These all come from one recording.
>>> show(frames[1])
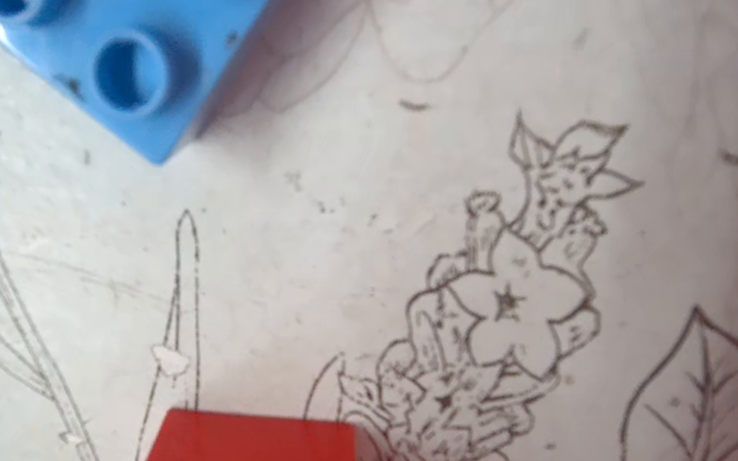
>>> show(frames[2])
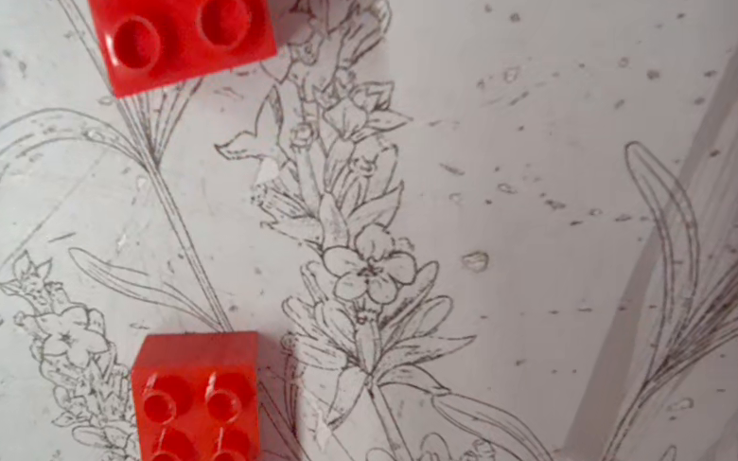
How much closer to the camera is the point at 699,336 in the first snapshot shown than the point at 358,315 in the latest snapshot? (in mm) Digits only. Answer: 69
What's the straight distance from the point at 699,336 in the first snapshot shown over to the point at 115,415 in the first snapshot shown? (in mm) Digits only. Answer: 93
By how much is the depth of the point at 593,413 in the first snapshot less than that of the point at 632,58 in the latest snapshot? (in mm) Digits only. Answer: 57
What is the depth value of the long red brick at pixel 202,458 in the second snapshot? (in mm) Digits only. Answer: 159
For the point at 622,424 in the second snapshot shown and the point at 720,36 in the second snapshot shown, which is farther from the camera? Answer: point at 622,424 in the second snapshot shown
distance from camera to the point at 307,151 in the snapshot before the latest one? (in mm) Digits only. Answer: 95
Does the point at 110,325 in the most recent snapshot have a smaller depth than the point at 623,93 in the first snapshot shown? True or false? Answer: False.
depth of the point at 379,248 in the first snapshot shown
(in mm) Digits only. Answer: 99
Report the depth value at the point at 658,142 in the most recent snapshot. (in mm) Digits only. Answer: 171
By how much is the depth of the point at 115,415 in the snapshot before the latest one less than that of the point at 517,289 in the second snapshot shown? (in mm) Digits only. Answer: 73
